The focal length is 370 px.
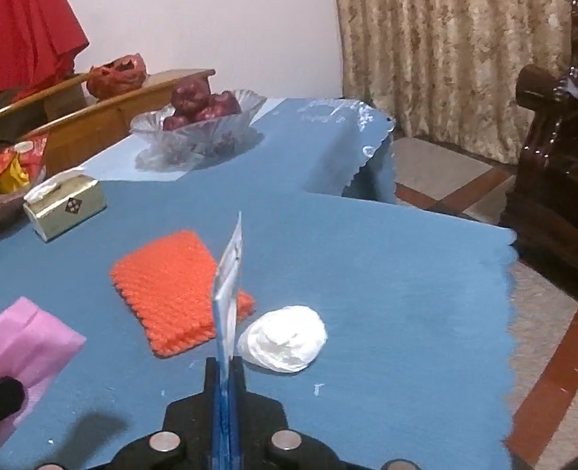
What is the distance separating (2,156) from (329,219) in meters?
0.64

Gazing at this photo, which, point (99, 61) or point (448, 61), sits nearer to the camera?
point (99, 61)

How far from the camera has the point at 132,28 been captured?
1469mm

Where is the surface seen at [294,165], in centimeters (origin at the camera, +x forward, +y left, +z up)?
(60.6, -1.0, 11.3)

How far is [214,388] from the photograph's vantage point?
0.10 metres

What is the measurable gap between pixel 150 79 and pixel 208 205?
4.110ft

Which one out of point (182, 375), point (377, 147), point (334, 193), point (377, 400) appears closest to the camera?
point (377, 400)

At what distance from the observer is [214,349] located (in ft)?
0.94

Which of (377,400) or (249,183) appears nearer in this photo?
(377,400)

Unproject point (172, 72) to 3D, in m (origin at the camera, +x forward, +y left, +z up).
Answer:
(1.568, 0.512, 0.774)

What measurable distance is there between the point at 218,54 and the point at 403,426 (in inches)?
78.55

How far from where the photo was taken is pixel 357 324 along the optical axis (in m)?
0.30

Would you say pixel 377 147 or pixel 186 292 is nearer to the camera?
pixel 186 292

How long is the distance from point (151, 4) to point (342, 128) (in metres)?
1.36

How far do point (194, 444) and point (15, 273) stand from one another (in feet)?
1.64

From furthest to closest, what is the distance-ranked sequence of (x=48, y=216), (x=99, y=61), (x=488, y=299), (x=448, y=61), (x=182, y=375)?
(x=448, y=61) > (x=99, y=61) > (x=48, y=216) > (x=488, y=299) > (x=182, y=375)

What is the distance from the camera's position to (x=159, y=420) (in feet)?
0.76

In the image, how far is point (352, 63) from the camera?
2.35m

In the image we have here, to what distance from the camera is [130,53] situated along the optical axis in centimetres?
151.3

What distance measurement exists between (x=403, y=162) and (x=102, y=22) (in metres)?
1.62

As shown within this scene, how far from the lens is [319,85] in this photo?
2.36 m

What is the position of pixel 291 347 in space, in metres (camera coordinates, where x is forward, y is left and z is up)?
(0.250, -0.003, -0.077)

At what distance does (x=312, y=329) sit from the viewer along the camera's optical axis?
256mm
